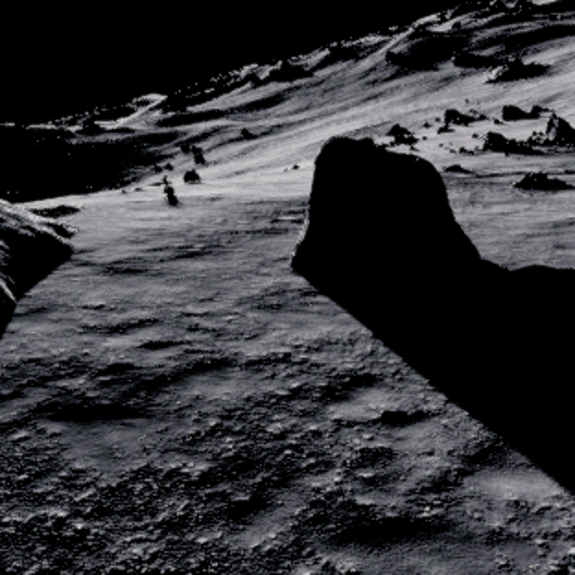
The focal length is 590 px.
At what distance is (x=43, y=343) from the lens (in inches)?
375

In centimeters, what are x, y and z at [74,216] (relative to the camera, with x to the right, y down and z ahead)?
(-672, -212, 1904)

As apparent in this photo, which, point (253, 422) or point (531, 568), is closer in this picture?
point (531, 568)

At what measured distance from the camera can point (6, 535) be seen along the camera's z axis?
18.3ft

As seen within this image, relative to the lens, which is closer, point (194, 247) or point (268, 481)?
point (268, 481)

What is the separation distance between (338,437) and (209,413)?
1.73 metres

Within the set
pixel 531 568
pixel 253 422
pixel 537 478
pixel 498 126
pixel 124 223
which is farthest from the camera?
pixel 498 126

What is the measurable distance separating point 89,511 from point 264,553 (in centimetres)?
196

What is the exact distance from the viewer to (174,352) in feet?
29.7

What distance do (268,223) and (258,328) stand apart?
25.4ft

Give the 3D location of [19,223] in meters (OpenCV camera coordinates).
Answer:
(-6.52, -1.46, 14.65)

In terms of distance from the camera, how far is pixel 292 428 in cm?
700

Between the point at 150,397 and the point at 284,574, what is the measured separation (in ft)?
11.8

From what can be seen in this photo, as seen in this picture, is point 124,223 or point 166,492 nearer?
point 166,492

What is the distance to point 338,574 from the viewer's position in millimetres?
4925

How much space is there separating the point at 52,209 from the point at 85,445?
572 inches

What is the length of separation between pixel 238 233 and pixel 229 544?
11471 mm

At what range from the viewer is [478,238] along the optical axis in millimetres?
14545

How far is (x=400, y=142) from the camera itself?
5167cm

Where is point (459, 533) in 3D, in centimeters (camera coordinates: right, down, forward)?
(161, 231, 525)

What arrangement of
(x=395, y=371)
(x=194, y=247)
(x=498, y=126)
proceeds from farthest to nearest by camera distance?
(x=498, y=126), (x=194, y=247), (x=395, y=371)

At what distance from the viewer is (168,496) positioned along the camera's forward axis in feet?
19.6

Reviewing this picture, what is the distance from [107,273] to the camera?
12.9 metres
